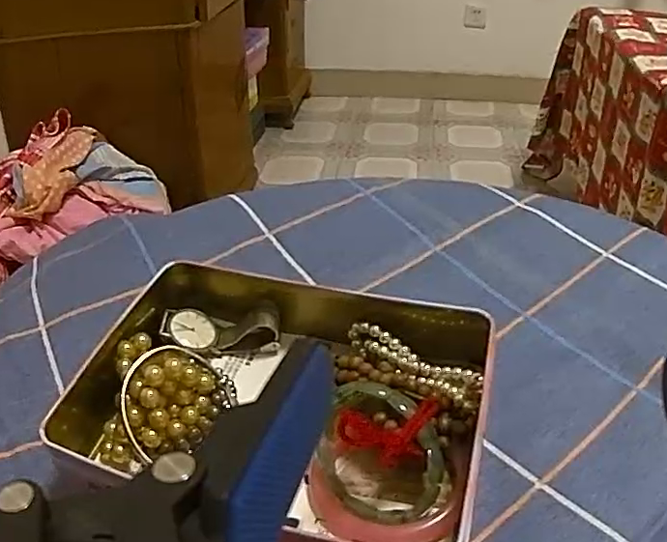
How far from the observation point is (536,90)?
220.0cm

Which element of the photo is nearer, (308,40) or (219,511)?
(219,511)

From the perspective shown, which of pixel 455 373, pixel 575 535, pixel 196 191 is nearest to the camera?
pixel 575 535

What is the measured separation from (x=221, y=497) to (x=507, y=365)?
283mm

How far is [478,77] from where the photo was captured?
7.282 feet

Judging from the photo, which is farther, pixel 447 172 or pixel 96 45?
pixel 447 172

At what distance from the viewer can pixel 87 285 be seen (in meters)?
0.40

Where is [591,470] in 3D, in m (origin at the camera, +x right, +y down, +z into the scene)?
(0.123, 0.105, 0.268)

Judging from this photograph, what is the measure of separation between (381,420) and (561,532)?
0.10 m

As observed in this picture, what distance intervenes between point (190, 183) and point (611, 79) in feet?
3.06

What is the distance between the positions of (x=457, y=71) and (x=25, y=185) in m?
1.75

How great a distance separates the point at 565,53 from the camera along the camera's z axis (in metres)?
1.38

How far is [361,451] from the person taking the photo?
287 mm

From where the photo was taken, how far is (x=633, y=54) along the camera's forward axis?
902mm

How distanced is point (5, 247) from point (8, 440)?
2.958 feet

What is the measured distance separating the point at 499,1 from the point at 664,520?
7.209 ft

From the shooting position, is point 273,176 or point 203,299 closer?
point 203,299

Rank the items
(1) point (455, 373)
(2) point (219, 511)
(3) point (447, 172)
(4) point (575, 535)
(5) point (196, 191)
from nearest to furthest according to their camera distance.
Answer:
(2) point (219, 511) < (4) point (575, 535) < (1) point (455, 373) < (5) point (196, 191) < (3) point (447, 172)

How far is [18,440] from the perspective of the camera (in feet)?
0.97

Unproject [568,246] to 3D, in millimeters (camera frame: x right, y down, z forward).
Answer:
(173, -16, 414)

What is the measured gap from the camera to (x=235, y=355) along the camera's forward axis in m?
0.35

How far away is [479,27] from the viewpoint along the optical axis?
212.0 cm

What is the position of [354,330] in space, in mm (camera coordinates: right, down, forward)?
(11, 34, 338)
